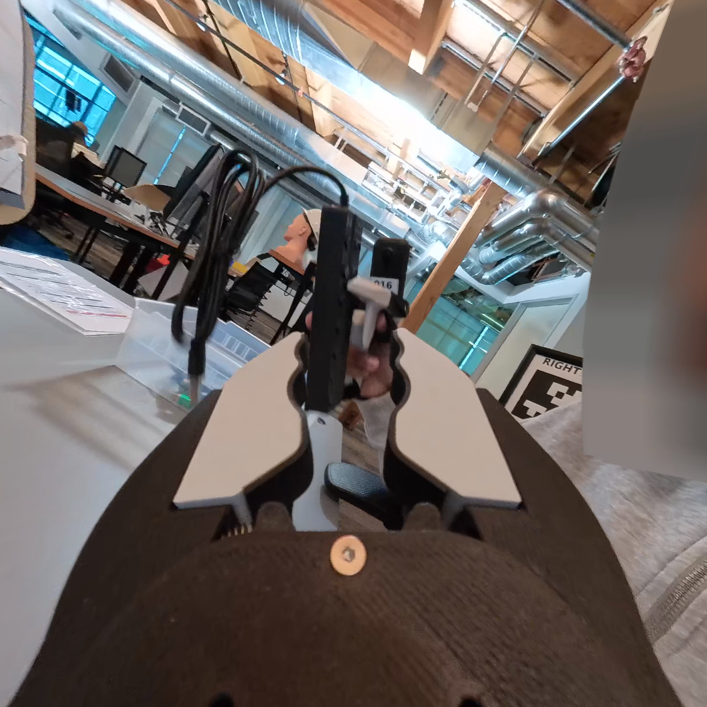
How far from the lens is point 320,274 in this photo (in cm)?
23.1

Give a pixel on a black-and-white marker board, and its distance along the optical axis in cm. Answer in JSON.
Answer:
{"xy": [544, 382], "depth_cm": 84.2}

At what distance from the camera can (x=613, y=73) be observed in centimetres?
177.9

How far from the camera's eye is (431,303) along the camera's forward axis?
3024 millimetres

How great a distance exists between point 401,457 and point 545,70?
3.55m

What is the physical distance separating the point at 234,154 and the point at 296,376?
0.468 feet

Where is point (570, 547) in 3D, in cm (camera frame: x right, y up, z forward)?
(4.0, -3.6, 5.5)

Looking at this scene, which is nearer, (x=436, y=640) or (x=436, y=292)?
(x=436, y=640)

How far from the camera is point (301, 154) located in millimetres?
4738

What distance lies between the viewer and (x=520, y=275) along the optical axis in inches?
161.72

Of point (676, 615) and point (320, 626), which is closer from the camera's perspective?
point (320, 626)

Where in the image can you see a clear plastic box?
(184, 356)

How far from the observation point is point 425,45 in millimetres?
2312

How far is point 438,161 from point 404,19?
118.9 centimetres

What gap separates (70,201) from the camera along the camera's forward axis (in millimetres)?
1883

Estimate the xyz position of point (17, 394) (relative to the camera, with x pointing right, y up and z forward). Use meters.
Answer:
(-0.322, -0.040, 0.284)

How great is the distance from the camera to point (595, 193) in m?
2.57

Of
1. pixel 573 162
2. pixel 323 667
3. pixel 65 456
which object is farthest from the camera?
pixel 573 162

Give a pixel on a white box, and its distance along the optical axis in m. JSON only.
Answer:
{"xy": [57, 306], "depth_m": 0.475}

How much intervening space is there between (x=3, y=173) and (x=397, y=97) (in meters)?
2.77
